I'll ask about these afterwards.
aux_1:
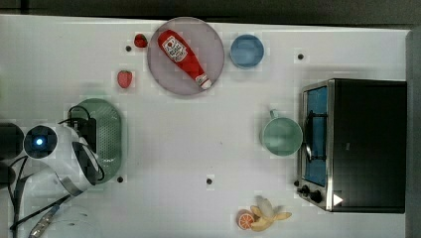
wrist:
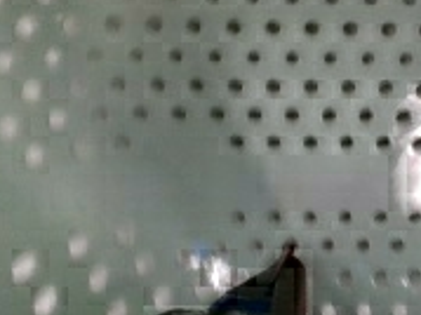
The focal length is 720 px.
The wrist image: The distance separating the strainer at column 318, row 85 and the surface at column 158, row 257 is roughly 60 millimetres.
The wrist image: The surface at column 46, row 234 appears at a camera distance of 194 millimetres.
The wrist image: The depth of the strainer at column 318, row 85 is 183 millimetres.
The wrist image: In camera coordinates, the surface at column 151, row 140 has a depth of 190 millimetres.
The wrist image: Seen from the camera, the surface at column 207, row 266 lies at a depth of 189 millimetres.
